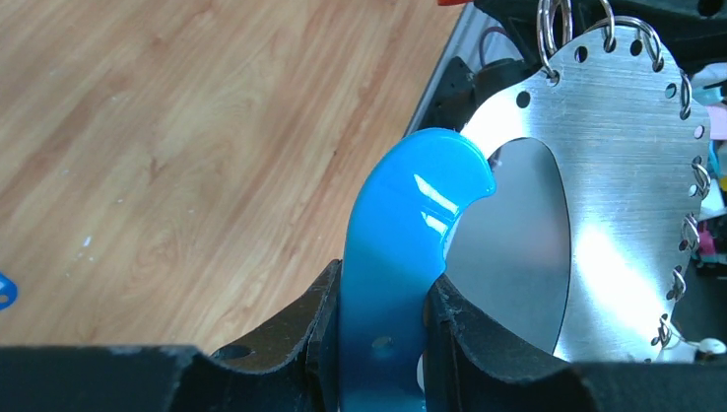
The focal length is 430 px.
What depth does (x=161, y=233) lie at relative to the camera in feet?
1.191

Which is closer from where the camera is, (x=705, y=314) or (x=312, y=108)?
(x=312, y=108)

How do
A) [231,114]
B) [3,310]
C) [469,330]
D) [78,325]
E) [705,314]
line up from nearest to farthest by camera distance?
[469,330] → [3,310] → [78,325] → [231,114] → [705,314]

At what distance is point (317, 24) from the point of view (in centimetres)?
48.0

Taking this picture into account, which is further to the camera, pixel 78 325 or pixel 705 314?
pixel 705 314

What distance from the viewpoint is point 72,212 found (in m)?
0.329

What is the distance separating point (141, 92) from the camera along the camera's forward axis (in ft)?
1.202

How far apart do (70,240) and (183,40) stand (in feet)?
0.636

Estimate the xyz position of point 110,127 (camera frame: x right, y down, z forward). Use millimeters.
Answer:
(-200, -62, 350)

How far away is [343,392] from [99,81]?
34.5 centimetres

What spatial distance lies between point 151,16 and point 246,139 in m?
0.127

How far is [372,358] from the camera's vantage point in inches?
4.43

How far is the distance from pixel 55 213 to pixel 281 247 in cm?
18.1

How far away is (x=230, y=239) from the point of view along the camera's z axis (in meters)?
0.396

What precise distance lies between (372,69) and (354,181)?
0.144m

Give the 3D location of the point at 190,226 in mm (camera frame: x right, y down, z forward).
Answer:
(-149, 18, 377)

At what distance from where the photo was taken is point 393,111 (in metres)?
0.532

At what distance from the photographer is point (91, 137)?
34.2cm

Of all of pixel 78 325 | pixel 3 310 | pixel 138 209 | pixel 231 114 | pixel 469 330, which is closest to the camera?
pixel 469 330

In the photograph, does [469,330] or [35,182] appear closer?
[469,330]

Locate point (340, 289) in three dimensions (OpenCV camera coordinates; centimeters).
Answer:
(-0.6, 2.2, 11.1)

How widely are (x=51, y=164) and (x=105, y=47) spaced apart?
0.339 feet

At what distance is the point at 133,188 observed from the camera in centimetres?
35.4
